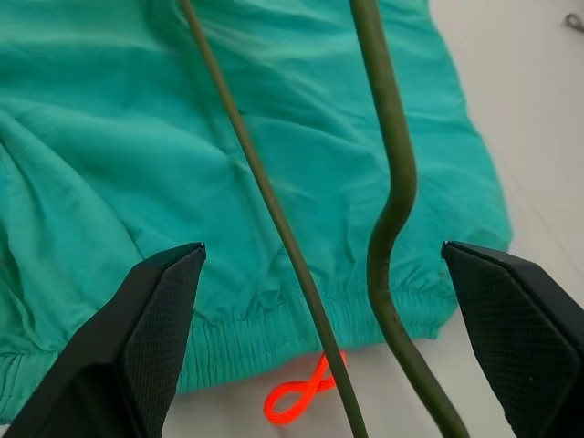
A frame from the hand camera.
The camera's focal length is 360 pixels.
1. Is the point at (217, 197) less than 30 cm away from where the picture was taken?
Yes
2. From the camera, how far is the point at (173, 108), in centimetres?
Around 19.1 cm
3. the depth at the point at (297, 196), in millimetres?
Around 184 mm
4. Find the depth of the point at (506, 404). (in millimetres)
Around 73 mm
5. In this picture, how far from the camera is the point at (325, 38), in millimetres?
Around 264 mm
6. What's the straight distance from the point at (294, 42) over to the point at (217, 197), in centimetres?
Around 14.4 cm
